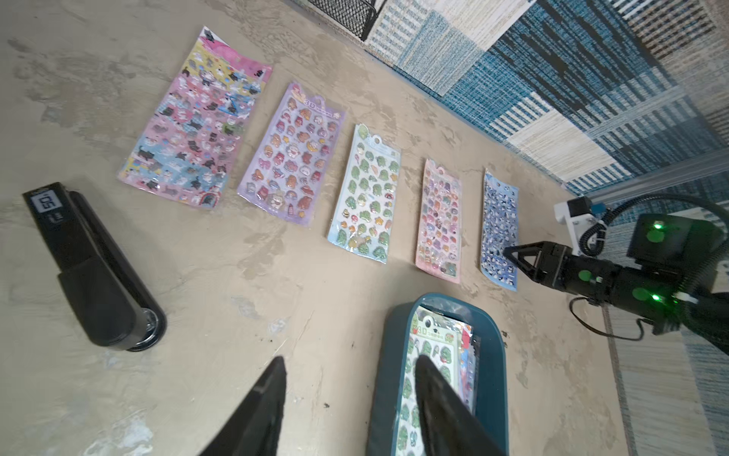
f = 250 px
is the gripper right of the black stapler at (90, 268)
Yes.

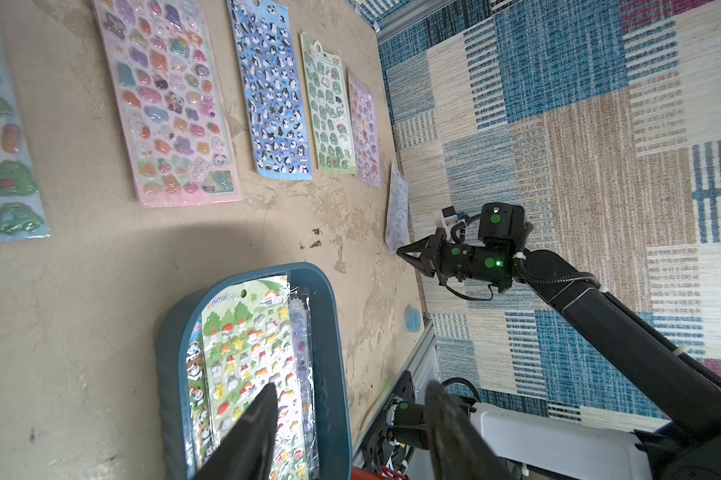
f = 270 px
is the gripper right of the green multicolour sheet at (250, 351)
Yes.

